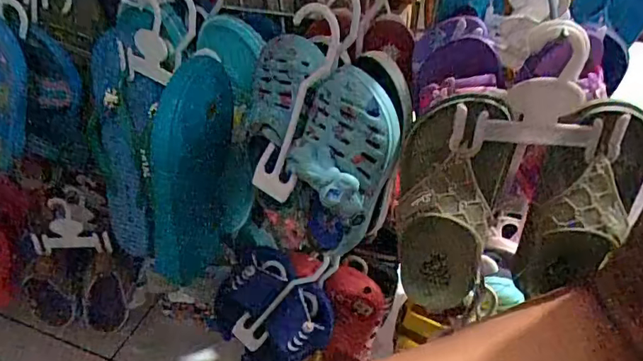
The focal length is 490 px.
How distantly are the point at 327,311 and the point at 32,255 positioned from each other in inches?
16.61

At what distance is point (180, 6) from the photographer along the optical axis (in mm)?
476

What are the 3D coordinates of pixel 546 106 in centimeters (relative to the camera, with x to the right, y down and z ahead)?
(15.0, -4.9, 32.9)

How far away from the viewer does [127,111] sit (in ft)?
1.619

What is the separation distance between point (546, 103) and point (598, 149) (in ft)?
0.160

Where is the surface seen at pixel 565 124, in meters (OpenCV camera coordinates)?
(0.163, -0.037, 0.330)

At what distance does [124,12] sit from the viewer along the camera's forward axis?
46.8 centimetres

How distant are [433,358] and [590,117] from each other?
19.3 centimetres

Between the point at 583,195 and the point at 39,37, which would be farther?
the point at 39,37

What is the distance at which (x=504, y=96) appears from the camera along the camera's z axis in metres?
0.335

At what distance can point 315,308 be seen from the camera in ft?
1.949

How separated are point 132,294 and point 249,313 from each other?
202mm

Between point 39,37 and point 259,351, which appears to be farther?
point 259,351

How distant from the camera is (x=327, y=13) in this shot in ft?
1.212

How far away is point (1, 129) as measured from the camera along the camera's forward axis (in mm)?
489

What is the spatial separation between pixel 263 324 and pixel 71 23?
40.4cm

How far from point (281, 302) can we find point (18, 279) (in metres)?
0.388

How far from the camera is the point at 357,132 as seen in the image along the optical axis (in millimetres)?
383

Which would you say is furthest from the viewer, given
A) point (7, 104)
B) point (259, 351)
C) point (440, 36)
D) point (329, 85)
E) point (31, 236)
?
point (31, 236)

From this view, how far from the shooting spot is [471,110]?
336mm

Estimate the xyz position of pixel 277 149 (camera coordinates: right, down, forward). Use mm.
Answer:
(-39, -27, 431)

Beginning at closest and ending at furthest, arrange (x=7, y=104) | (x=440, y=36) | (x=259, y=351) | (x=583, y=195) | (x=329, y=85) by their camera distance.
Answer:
(x=583, y=195) → (x=329, y=85) → (x=440, y=36) → (x=7, y=104) → (x=259, y=351)

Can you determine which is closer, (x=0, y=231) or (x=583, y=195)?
(x=583, y=195)
